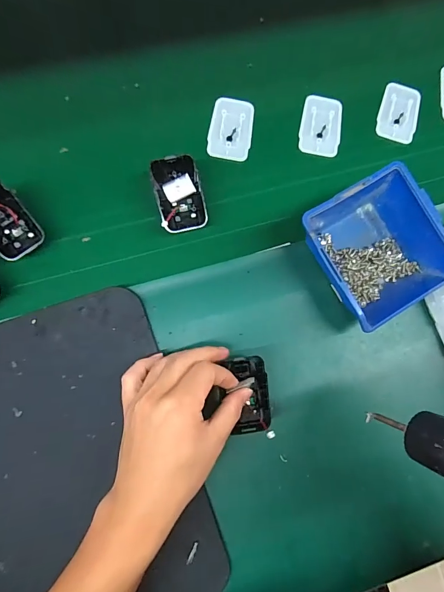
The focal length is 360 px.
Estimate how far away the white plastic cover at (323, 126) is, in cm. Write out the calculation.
Endpoints: (320, 96), (320, 156)
True size ≈ 6.7 cm
Size in the image = 156 − 96 = 60 px
Distance = focal length × true size / size in the image = 360 × 6.7 / 60 = 40.2 cm
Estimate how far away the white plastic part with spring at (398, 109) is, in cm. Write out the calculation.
Endpoints: (406, 86), (390, 140)
True size ≈ 6.5 cm
Size in the image = √((406 − 390)² + (140 − 86)²) = 56 px
Distance = focal length × true size / size in the image = 360 × 6.5 / 56 = 41.8 cm
